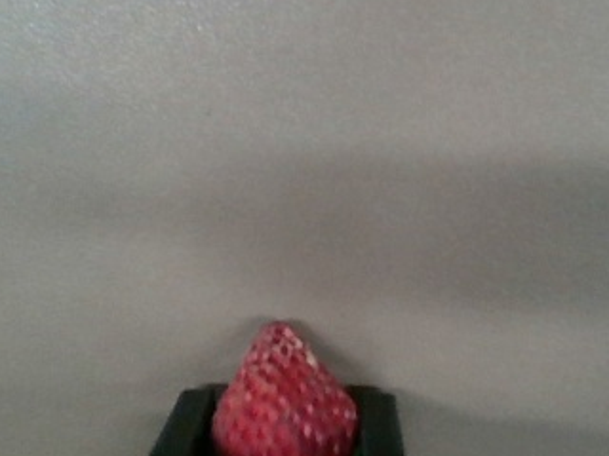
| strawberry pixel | (x=284, y=417) |
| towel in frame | N |
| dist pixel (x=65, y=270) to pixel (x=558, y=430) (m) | 0.11 |
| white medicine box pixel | not in frame |
